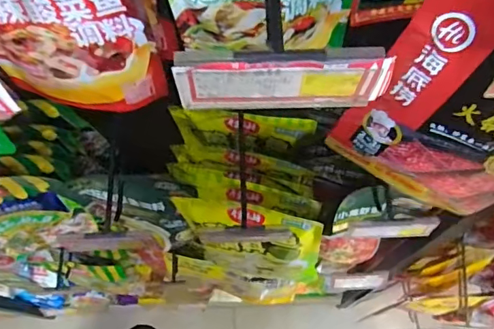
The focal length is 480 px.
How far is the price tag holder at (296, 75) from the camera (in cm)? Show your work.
Opposite edges: (174, 81), (391, 75)
Real span ≈ 11.1 cm
Apparent span = sqrt((391 - 174)^2 + (81 - 75)^2) = 217 px
Distance from the camera = focal length * real span / apparent span = 480 * 11.1 / 217 = 24.6 cm
